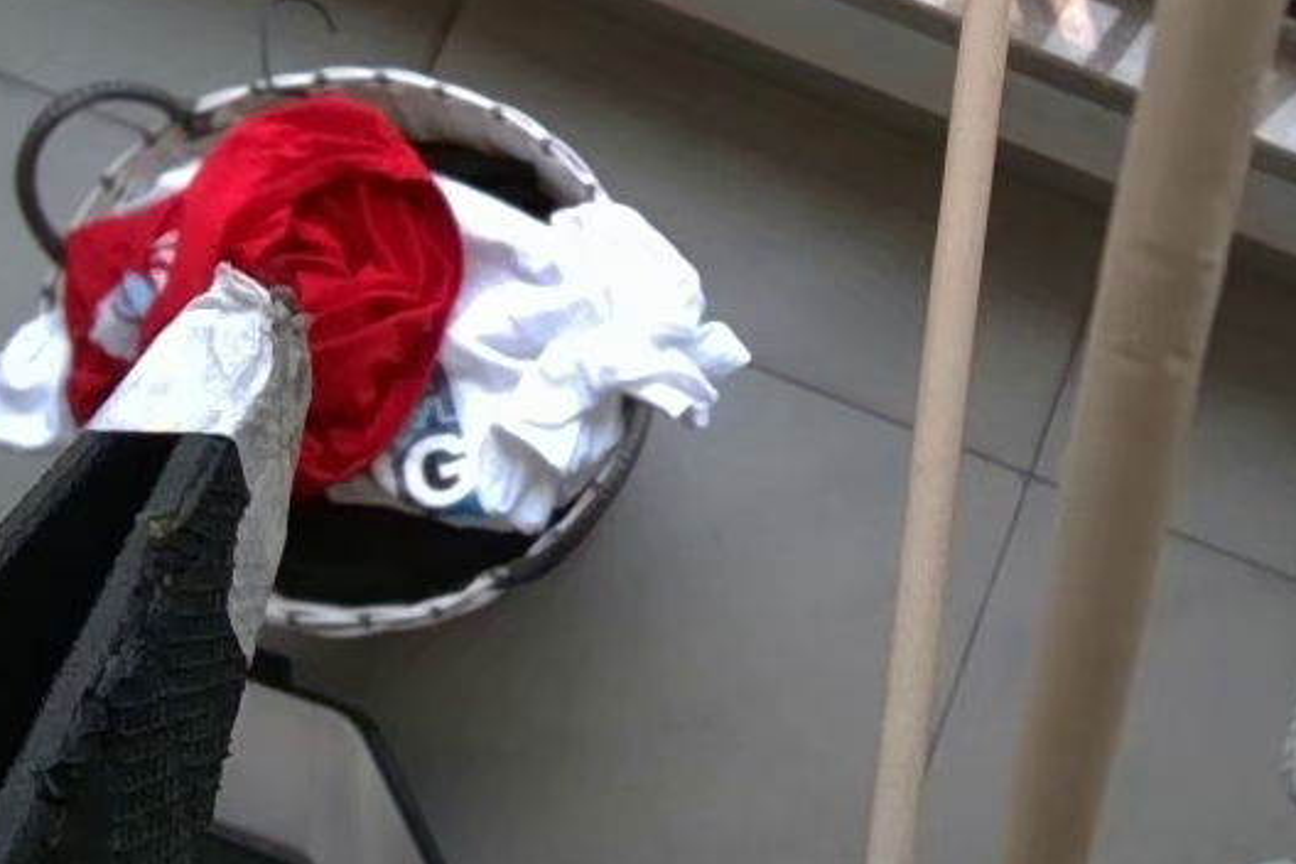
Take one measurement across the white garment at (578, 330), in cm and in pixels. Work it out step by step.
True size ≈ 20.3 cm
Endpoints: (531, 530), (609, 201)
Size in the image = √((609 - 531)² + (530 - 201)²) = 338 px
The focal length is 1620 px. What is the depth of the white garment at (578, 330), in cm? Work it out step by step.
Distance = focal length · true size / size in the image = 1620 · 20.3 / 338 = 97.3 cm
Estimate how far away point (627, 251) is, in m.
0.959
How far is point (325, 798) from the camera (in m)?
1.020
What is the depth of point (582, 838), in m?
1.267
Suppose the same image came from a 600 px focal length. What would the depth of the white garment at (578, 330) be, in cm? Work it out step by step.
Distance = focal length · true size / size in the image = 600 · 20.3 / 338 = 36.0 cm
